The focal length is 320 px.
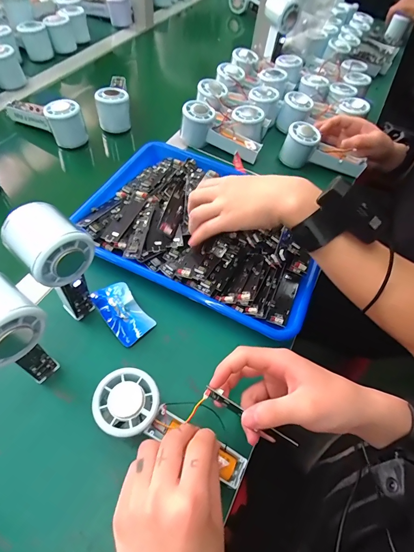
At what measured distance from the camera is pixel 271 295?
40.9cm

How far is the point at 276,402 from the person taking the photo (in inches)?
10.70

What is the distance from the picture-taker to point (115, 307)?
38.6 cm

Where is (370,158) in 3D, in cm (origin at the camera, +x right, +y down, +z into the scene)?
(29.7, -21.2, 57.6)

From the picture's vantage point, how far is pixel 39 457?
30.9cm

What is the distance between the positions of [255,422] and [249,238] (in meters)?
0.24

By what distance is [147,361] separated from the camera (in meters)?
0.36

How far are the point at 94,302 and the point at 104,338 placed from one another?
50mm

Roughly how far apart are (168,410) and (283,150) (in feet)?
1.56

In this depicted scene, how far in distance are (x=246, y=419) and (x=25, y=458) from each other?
21.8 centimetres

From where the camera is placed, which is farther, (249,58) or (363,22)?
(363,22)

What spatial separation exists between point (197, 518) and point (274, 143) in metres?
0.65

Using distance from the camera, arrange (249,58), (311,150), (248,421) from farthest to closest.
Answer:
1. (249,58)
2. (311,150)
3. (248,421)

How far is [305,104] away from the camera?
0.60 metres

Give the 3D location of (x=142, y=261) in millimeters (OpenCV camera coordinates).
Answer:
(-84, -19, 415)

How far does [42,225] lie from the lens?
11.10 inches

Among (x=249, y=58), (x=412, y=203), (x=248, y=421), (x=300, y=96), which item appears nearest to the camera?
(x=248, y=421)

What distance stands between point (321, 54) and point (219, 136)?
1.549 feet

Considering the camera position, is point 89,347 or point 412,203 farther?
point 412,203

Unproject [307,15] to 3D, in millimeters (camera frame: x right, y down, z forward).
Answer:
(285, -742, 904)

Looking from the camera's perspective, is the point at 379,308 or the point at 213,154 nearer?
the point at 379,308

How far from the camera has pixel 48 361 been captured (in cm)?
33.3

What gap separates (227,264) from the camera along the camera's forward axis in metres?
0.42
